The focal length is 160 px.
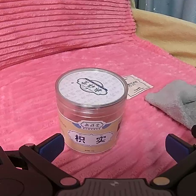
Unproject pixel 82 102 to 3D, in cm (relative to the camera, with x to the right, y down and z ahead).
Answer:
(-1.5, 0.4, 15.4)

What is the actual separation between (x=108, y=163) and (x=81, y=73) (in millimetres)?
119

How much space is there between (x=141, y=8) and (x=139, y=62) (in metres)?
0.39

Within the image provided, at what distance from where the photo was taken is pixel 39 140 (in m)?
0.21

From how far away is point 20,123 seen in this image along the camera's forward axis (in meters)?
0.23

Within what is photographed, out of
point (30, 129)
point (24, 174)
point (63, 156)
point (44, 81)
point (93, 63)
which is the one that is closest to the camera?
point (24, 174)

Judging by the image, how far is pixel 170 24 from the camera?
51.0 cm

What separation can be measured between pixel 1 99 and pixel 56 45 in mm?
231

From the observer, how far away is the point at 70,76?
0.19 m

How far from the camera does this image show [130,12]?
61.4cm

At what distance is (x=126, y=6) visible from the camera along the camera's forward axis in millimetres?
590

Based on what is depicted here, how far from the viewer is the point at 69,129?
0.18 m

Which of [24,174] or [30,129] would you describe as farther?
[30,129]

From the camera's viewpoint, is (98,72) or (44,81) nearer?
(98,72)

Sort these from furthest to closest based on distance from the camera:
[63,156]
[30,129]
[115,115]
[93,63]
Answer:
[93,63]
[30,129]
[63,156]
[115,115]

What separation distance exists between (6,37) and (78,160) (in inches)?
13.05

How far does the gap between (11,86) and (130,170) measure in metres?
0.29

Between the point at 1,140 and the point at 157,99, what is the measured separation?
286mm

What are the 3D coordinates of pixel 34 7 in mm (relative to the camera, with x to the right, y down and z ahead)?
(-179, -238, 348)

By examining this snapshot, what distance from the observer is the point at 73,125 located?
172 mm

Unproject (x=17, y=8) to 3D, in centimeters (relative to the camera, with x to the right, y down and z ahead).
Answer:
(-21.4, -22.2, 31.5)

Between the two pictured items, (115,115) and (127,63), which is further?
(127,63)

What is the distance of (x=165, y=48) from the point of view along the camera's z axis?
57.3cm
